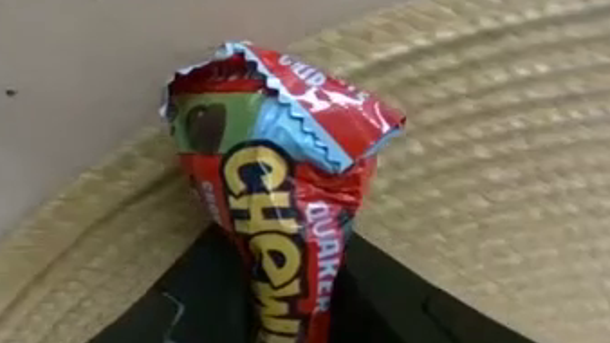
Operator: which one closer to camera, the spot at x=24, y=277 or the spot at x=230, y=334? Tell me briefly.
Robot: Looks like the spot at x=230, y=334.
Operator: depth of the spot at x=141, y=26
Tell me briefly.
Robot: Around 97 mm.
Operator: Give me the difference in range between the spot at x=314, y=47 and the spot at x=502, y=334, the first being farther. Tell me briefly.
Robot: About 37 mm.
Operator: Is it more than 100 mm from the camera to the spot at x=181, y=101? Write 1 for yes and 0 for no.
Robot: 0
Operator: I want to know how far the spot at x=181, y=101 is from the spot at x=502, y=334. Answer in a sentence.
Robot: My estimate is 52 mm.
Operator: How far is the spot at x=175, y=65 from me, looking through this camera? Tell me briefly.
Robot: About 101 mm.
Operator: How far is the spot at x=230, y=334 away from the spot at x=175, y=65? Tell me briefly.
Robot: Straight line: 52 mm.
